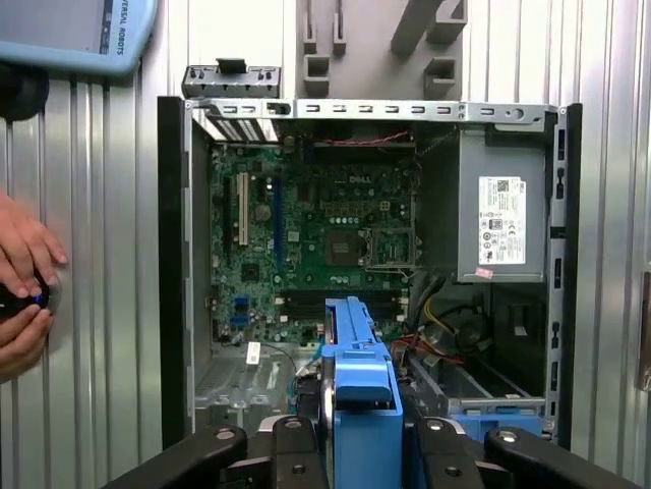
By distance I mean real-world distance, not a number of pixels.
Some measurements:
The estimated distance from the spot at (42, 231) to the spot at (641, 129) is 767 mm.
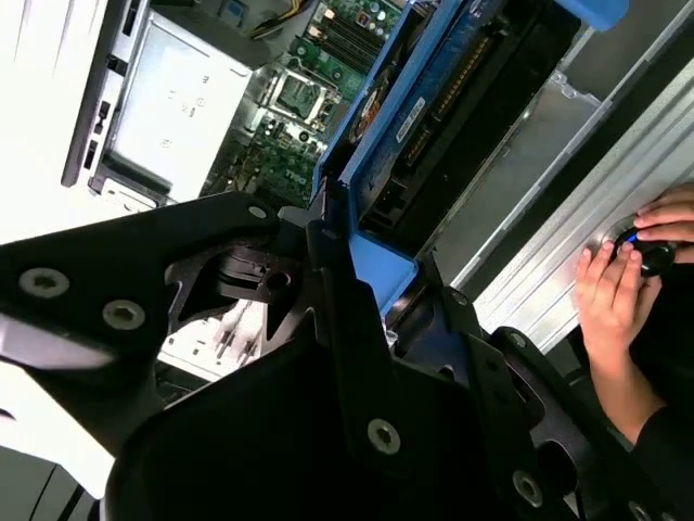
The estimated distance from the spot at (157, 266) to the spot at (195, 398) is 26 mm.
